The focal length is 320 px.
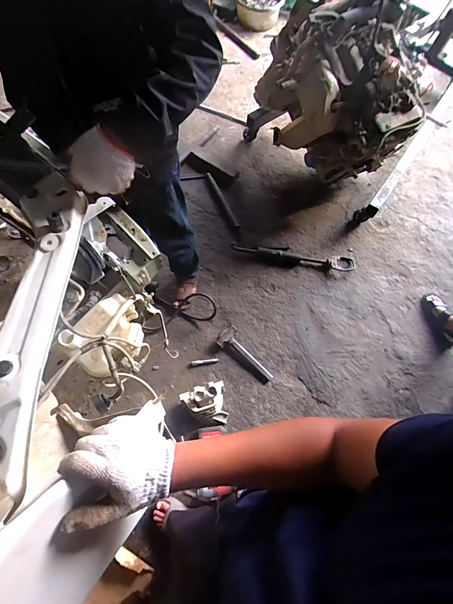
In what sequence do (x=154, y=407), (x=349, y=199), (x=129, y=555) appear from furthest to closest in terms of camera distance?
(x=349, y=199), (x=129, y=555), (x=154, y=407)

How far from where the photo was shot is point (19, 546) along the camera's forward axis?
0.335 metres

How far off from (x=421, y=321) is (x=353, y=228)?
613 mm

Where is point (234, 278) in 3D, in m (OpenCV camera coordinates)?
(0.040, -0.120, 1.619)

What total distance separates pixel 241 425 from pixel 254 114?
174.3 centimetres

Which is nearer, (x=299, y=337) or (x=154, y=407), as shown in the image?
(x=154, y=407)

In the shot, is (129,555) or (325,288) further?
(325,288)

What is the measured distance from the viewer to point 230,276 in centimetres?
162.6

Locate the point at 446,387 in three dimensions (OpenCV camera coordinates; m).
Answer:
(1.011, 0.396, 1.463)

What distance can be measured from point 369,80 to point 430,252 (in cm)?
92.9

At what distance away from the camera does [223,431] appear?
52.03 inches

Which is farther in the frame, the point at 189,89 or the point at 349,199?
the point at 349,199

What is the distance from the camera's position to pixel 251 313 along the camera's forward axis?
156.3 cm

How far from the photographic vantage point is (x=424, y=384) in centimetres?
147.0

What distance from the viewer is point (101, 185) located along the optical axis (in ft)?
1.769

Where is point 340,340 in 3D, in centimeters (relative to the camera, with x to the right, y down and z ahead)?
(54.8, 18.4, 152.5)

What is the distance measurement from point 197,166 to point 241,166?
30.7 centimetres

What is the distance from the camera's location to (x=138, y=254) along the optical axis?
853mm

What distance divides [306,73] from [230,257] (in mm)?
902

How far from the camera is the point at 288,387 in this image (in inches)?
56.43

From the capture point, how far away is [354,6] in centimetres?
138.5

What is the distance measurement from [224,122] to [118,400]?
6.029 feet

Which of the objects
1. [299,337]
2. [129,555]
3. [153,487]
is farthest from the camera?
[299,337]
